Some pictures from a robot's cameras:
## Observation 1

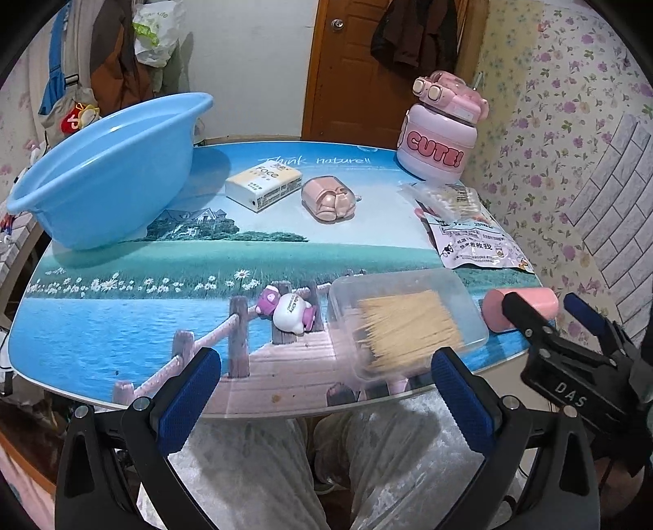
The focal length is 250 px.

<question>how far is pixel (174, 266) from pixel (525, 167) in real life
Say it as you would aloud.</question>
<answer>one thousand three hundred sixty-seven millimetres</answer>
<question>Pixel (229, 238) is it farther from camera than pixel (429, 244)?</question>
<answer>no</answer>
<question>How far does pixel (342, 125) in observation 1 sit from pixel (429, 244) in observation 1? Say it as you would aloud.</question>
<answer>one thousand five hundred thirty-four millimetres</answer>
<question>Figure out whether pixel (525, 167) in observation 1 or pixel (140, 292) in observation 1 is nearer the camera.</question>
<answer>pixel (140, 292) in observation 1</answer>
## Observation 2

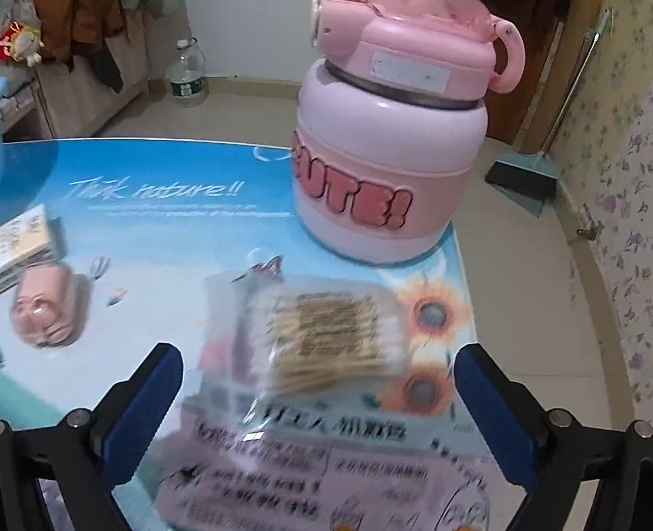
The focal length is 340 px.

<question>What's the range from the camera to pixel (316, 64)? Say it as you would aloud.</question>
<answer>one hundred fifty-four millimetres</answer>
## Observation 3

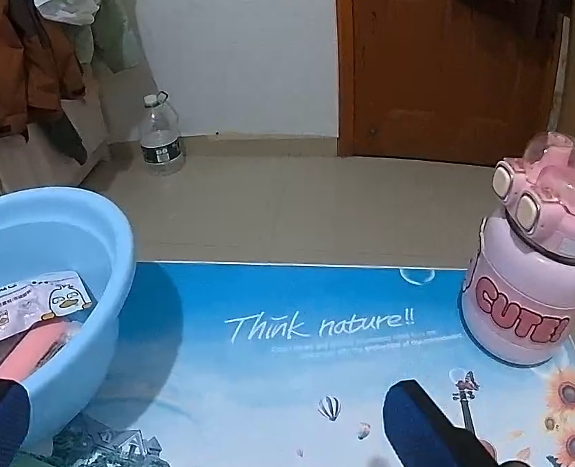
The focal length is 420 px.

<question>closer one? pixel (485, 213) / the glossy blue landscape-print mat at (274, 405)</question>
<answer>the glossy blue landscape-print mat at (274, 405)</answer>
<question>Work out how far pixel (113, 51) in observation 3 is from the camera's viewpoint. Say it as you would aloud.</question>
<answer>one thousand two hundred forty-one millimetres</answer>
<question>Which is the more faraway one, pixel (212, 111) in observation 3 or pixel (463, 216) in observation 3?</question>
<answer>pixel (212, 111) in observation 3</answer>
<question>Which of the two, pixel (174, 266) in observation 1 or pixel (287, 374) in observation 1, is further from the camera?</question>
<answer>pixel (174, 266) in observation 1</answer>
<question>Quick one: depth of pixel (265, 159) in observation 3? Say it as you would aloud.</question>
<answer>one thousand six hundred ninety-five millimetres</answer>
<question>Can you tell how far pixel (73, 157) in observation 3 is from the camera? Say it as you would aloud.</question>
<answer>one thousand three hundred thirty millimetres</answer>
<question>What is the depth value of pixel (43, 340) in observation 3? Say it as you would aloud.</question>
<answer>two hundred seventy-five millimetres</answer>
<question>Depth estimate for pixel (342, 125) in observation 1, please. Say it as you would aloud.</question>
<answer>one thousand four hundred twenty-two millimetres</answer>
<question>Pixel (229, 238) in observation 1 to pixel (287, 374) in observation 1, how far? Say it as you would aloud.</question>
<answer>one hundred twenty-one millimetres</answer>
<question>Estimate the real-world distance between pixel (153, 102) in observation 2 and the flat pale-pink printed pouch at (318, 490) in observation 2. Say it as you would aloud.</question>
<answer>one thousand seven hundred eighty-three millimetres</answer>
